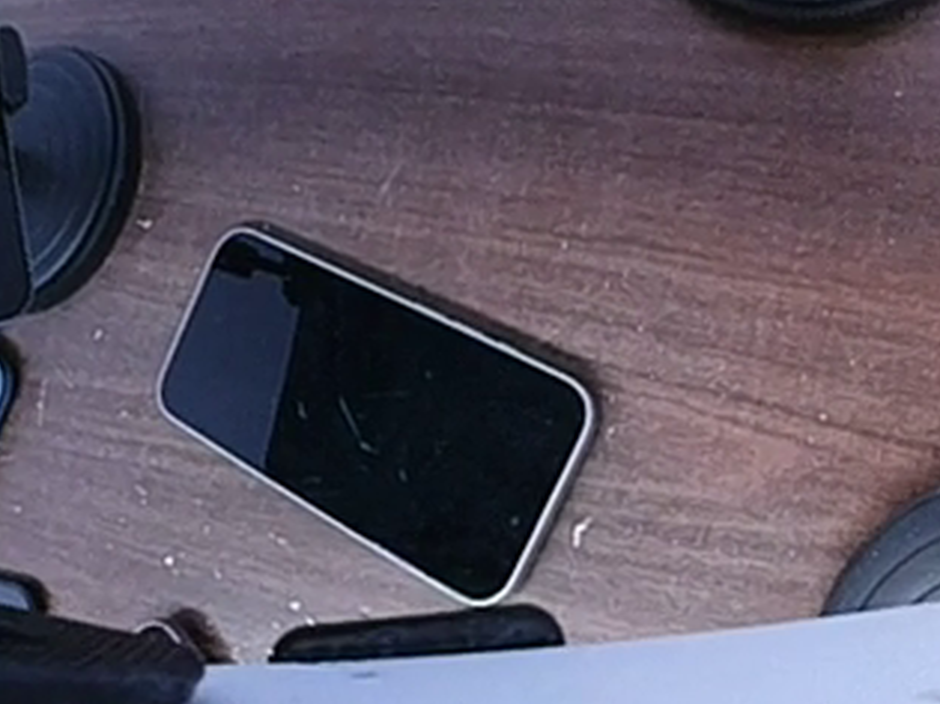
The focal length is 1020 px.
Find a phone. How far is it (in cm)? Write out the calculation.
Location: (398, 419)
Edge pixels: (320, 512), (424, 304)
Size in the image = sqrt((424 - 320)^2 + (512 - 304)^2) = 233 px
Physical size: about 7.2 cm
Distance = focal length * physical size / size in the image = 1020 * 7.2 / 233 = 31.5 cm
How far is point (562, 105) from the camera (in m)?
0.298
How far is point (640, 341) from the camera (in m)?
0.281
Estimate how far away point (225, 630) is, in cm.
33.8
